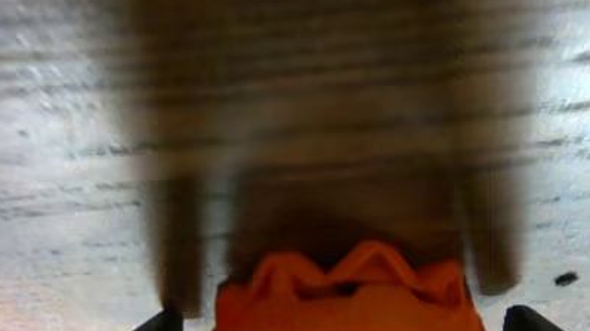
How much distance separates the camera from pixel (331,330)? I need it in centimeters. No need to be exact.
7
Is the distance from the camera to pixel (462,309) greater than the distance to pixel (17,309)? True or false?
False
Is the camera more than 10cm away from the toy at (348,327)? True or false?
False
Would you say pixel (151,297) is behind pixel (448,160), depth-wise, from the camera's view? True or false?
True
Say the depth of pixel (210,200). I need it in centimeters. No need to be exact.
7
